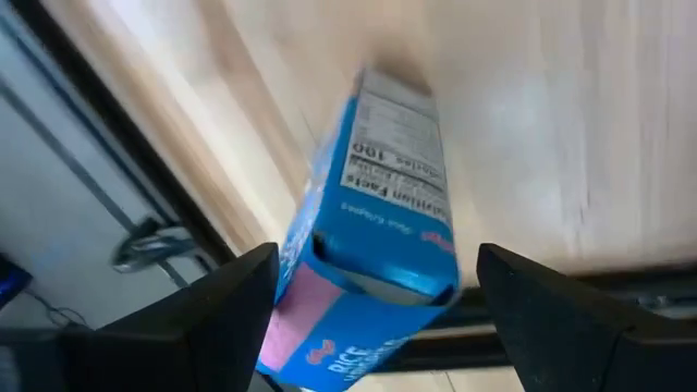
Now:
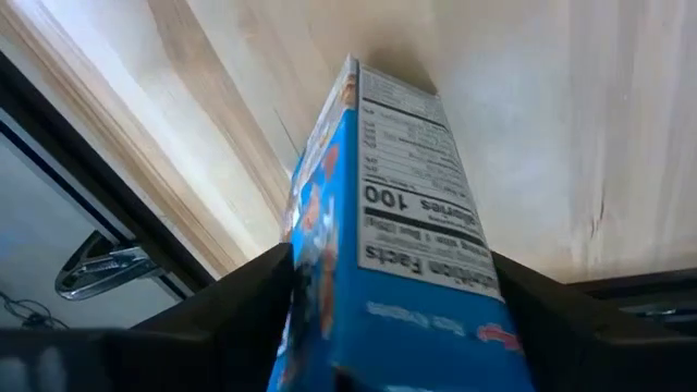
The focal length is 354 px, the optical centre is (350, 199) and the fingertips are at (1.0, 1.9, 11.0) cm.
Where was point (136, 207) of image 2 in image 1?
[182, 194]
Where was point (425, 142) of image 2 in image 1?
[410, 124]
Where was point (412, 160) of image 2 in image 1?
[396, 133]
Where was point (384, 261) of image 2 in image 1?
[359, 185]
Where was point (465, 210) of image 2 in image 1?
[432, 169]
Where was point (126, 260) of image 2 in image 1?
[170, 240]
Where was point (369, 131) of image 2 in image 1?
[365, 111]
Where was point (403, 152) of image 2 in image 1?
[390, 127]
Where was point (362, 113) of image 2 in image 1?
[361, 99]
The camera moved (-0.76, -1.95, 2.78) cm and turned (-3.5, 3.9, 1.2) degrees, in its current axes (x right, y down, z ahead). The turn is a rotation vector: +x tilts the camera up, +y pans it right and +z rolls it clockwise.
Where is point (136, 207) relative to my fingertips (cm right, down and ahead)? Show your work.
Same point in image 1: (182, 194)
Lens distortion: small
Corrected for the turn = (182, 194) rotated by (3.5, -3.9, -1.2) degrees = (151, 176)
Parallax in y = 176 - 207 = -31 px
Pixels from centre = 176 - 199 = -23 px
Depth = (focal length * move down - pixels from centre * move ahead) / parallax = (354 * (-1.95) - (-23) * 2.78) / (-31) = (-690.3 - (-63.94)) / (-31) = -626.36 / (-31) = 20.2 cm
Right of the camera: about -12.4 cm
Down from the camera: about 0.5 cm
From the fingertips = (right, down, depth) - fingertips = (-12.4, 0.5, 20.2) - (1.0, 1.9, 11.0) = (-13.4, -1.4, 9.2) cm
Is that point where the fingertips would close? no
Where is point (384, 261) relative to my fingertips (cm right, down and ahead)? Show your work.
Same point in image 1: (359, 185)
Lens distortion: small
Corrected for the turn = (359, 185) rotated by (3.5, -3.9, -1.2) degrees = (334, 163)
Parallax in y = 163 - 261 = -98 px
Pixels from centre = 163 - 199 = -36 px
Depth = (focal length * move down - pixels from centre * move ahead) / parallax = (354 * (-1.95) - (-36) * 2.78) / (-98) = (-690.3 - (-100.08)) / (-98) = -590.22 / (-98) = 6.0 cm
Right of the camera = (x - centre x) * depth / focal length = (384 - 350) * 6.0 / 354 = 0.6 cm
Down from the camera = (y - centre y) * depth / focal length = (261 - 199) * 6.0 / 354 = 1.1 cm
From the fingertips = (right, down, depth) - fingertips = (0.6, 1.1, 6.0) - (1.0, 1.9, 11.0) = (-0.4, -0.8, -5.0) cm
Is that point where the fingertips would close? no
